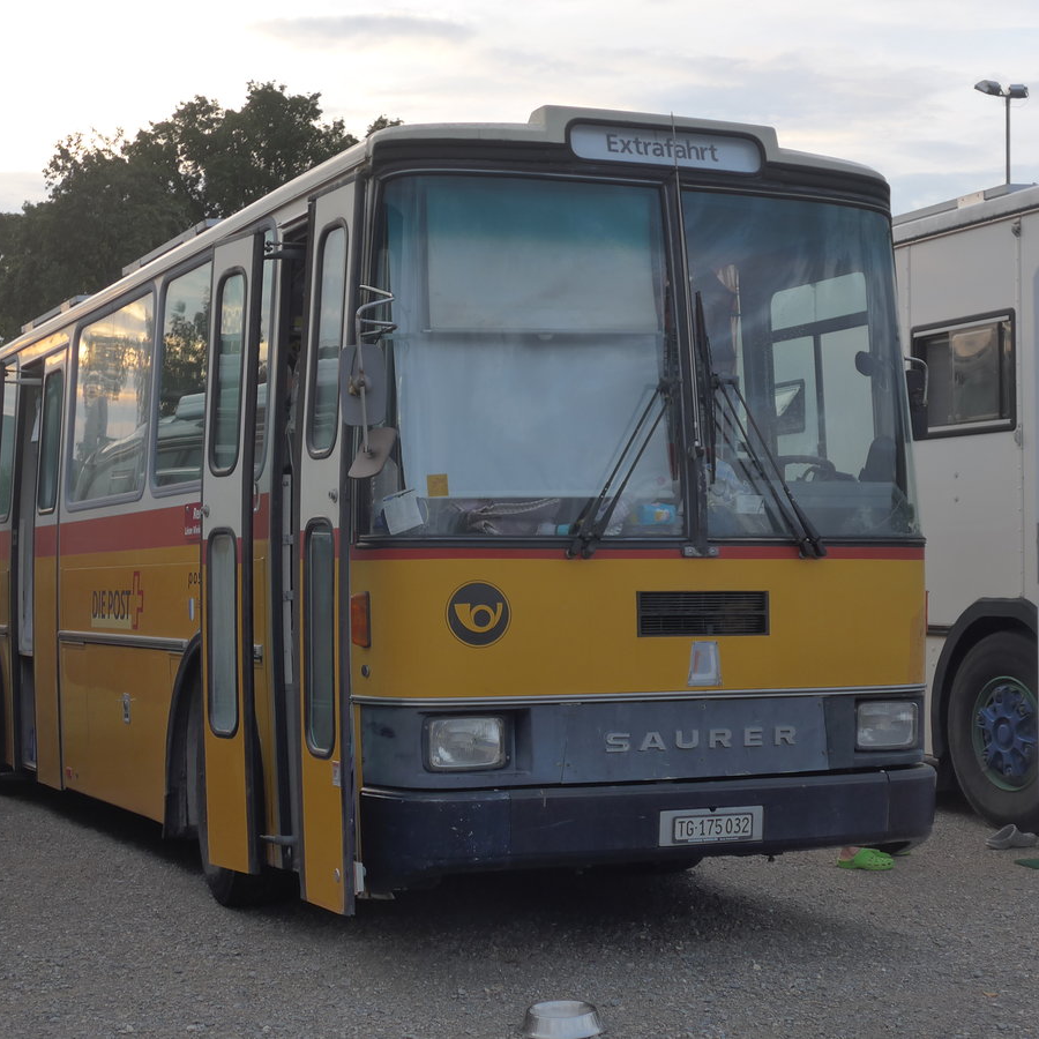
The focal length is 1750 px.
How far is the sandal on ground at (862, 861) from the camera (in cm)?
850.8
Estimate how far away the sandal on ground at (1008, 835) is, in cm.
901.6
